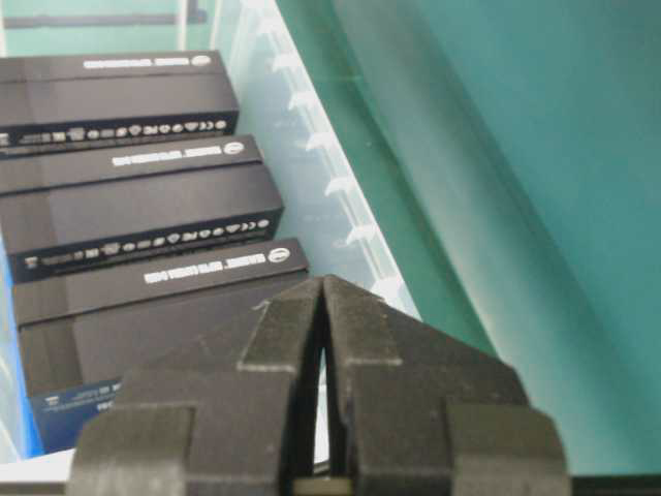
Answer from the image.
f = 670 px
The range from the camera to the spot at pixel 531,202 is 0.49 m.
From the viewpoint of this photo, the spot at pixel 92,161 is 0.34 m away.
The spot at pixel 197,33 appears at a camera distance of 0.45 m.
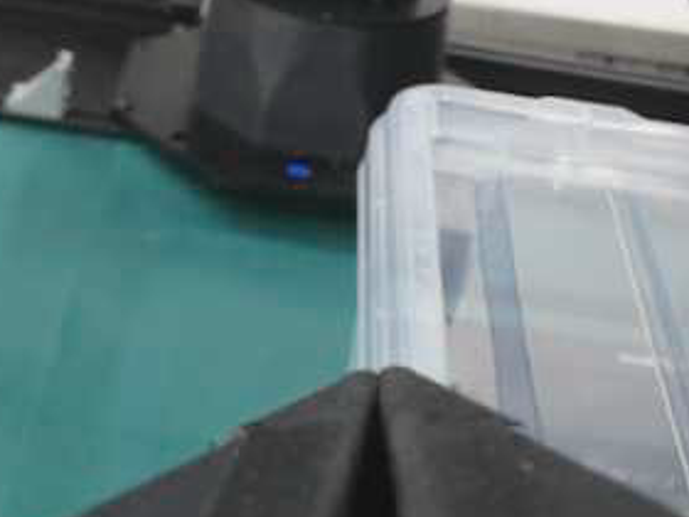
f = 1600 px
The range from the camera to the spot at pixel 87,33 is 0.95 m.
From the viewpoint of this photo, the spot at pixel 188,163 is 0.77 m away.
The spot at pixel 259,60 appears at a camera distance of 0.74 m.
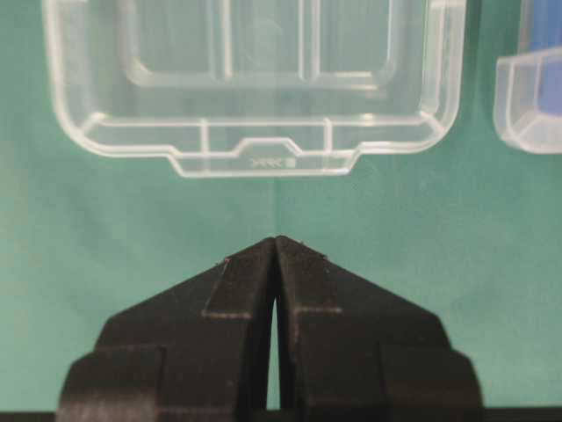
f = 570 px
The range from the camera to the spot at pixel 16,214 is 0.28 m.
From the viewpoint of this photo, the spot at pixel 186,101 is 0.27 m away.
The spot at pixel 536,192 appears at a camera distance of 0.30 m.
